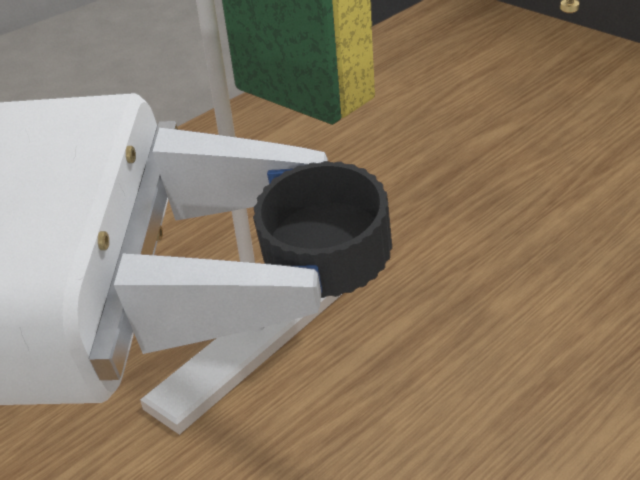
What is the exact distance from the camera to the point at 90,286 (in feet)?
0.736

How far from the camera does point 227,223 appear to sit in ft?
2.112

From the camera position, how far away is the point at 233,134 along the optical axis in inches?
17.96

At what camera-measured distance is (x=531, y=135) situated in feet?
2.309

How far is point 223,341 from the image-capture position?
0.532 m

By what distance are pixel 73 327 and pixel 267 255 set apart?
54 millimetres

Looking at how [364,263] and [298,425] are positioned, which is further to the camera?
[298,425]

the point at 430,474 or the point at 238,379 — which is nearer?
the point at 430,474

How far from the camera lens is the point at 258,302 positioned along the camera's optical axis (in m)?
0.230

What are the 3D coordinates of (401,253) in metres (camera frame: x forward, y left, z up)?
(0.603, -0.054, -0.009)

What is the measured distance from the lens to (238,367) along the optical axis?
0.515 metres

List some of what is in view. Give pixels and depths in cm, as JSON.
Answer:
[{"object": "cap", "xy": [325, 221], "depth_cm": 25.9}]

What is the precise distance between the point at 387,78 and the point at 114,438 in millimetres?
424

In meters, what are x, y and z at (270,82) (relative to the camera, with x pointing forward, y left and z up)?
(0.414, 0.023, 0.072)

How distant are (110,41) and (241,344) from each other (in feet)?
6.911

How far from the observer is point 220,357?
522 millimetres

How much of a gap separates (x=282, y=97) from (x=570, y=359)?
0.231 meters

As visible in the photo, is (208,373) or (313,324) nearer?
(208,373)
